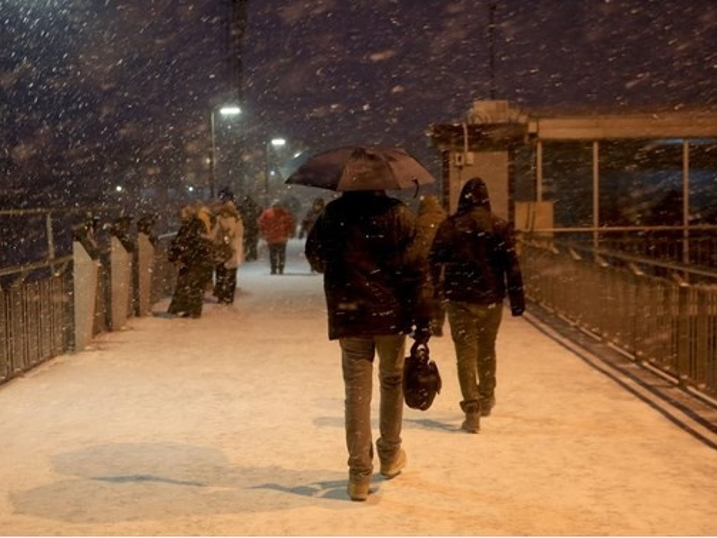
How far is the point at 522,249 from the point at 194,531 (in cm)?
1336

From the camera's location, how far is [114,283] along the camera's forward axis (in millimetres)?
13802

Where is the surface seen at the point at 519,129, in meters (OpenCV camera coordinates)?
(2.86, -2.48, 19.45)

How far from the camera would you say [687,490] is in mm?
6005

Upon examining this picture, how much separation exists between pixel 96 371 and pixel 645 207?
43.5ft

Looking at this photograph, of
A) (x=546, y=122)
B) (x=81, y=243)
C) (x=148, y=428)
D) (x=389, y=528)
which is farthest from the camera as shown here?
(x=546, y=122)

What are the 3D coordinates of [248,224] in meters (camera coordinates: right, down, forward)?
(-2.85, -1.15, 28.37)

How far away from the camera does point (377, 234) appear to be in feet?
19.2

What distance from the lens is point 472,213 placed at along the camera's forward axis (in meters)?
7.64

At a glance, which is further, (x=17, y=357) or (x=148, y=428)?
(x=17, y=357)

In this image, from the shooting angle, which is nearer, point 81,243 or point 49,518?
point 49,518

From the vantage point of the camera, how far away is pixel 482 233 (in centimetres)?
757

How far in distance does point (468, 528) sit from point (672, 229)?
15.4 meters

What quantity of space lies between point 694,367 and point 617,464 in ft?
8.64

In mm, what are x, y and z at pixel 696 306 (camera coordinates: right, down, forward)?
(2782, 305, 9064)

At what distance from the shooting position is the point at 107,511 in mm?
5601

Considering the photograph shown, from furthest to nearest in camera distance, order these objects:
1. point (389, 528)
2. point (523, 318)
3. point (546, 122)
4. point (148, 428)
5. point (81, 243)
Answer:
point (546, 122) → point (523, 318) → point (81, 243) → point (148, 428) → point (389, 528)

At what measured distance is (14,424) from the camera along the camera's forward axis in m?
7.96

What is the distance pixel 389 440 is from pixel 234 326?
8348 mm

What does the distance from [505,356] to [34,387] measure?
15.5 feet

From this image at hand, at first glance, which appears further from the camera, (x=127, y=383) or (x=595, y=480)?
(x=127, y=383)

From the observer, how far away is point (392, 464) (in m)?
6.26

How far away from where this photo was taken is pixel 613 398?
29.1 feet
